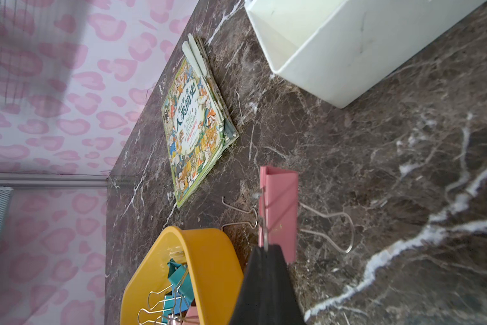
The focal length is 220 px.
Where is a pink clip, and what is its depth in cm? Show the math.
Location: (278, 205)
Edge pixels: (258, 213), (297, 215)
Apparent span = √((297 − 258)² + (215 − 213)²) = 39 px
True span ≈ 1.7 cm
Distance from the camera = focal length × true span ÷ apparent span = 220 × 1.7 ÷ 39 = 9.6 cm
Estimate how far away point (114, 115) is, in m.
0.618
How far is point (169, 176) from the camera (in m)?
0.421
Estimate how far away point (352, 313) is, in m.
0.164
